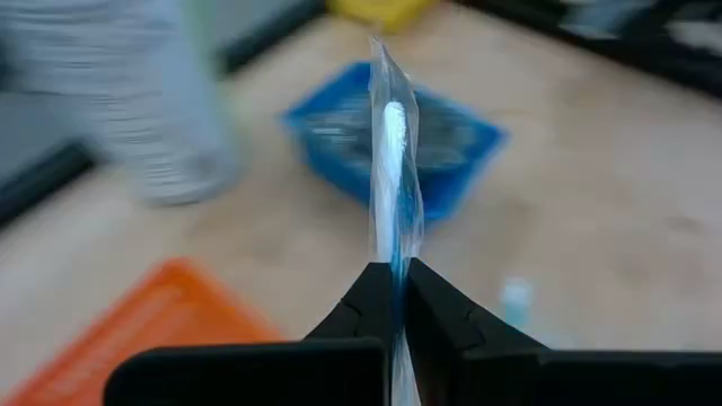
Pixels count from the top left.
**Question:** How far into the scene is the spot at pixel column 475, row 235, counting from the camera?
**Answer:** 314 millimeters

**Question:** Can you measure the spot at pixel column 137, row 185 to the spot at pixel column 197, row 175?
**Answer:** 47 millimeters

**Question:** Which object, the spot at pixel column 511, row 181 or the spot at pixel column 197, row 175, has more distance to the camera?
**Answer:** The spot at pixel column 511, row 181

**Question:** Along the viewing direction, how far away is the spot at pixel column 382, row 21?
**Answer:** 458 millimeters

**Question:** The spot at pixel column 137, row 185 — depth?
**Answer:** 285 millimeters

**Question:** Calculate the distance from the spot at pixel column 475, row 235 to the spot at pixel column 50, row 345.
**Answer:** 326 millimeters

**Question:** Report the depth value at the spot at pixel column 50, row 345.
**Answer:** 249 millimeters

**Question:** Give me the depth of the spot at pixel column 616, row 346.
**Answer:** 267 millimeters

